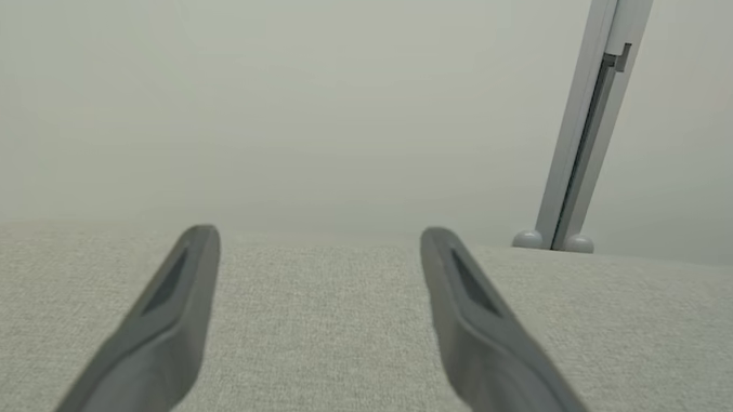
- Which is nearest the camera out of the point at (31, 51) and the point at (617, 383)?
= point at (617, 383)
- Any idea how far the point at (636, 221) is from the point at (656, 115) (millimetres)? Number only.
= 155
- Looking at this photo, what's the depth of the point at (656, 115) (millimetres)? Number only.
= 704
